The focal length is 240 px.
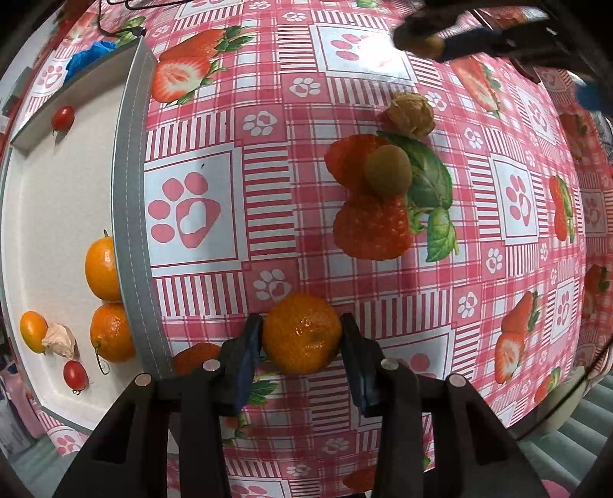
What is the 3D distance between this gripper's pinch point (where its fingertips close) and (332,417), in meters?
0.072

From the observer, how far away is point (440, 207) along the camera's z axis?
12.8 centimetres

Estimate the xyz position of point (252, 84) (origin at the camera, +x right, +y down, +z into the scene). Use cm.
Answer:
(-3.2, -11.4, 11.9)

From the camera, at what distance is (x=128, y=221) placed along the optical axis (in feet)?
0.326

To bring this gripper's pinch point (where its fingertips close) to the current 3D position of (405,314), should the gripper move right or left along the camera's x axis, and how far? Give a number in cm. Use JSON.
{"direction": "right", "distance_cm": 6.3}

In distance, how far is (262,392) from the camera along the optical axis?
0.128 metres

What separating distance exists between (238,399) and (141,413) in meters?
0.034

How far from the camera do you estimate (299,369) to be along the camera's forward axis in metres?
0.103

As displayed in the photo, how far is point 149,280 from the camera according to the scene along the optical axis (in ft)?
0.384

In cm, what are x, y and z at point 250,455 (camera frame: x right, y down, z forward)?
(-3.8, 14.6, 13.0)

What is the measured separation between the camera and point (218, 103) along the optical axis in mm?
119

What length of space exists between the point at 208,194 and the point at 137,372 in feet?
0.430

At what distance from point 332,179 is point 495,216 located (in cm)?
13.0

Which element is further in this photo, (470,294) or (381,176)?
(470,294)

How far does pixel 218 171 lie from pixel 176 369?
0.410ft

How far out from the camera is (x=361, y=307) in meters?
0.128

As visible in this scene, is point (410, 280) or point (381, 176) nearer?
point (381, 176)

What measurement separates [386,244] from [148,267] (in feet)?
0.457

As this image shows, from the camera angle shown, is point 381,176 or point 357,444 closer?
point 381,176

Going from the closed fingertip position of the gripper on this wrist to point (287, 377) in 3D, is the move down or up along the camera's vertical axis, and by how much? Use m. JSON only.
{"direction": "down", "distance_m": 0.034}

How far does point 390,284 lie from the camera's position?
0.129 meters

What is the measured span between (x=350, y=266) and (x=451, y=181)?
92 mm

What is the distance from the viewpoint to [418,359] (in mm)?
132

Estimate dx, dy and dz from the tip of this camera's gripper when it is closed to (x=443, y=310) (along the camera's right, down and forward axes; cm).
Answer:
(9.3, -0.3, 0.1)

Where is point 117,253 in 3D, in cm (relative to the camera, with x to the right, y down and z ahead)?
(-8.7, -0.4, 8.7)
